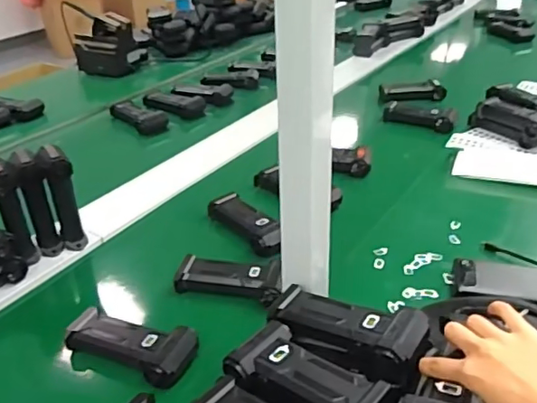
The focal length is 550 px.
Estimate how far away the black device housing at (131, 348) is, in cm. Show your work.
Edges: (65, 331), (194, 358)
Real size ≈ 15.7 cm
Size in the image = √((194 - 65)² + (358 - 331)²) = 132 px
Distance from the camera = focal length · real size / size in the image = 550 · 15.7 / 132 = 65.4 cm
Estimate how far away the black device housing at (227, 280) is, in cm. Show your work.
Edges: (173, 278), (280, 284)
Real size ≈ 14.8 cm
Size in the image = √((280 - 173)² + (284 - 278)²) = 107 px
Distance from the camera = focal length · real size / size in the image = 550 · 14.8 / 107 = 76.1 cm
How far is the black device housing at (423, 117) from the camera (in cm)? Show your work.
Edges: (383, 111), (455, 122)
Real size ≈ 15.9 cm
Size in the image = √((455 - 383)² + (122 - 111)²) = 73 px
Distance from the camera = focal length · real size / size in the image = 550 · 15.9 / 73 = 119.8 cm
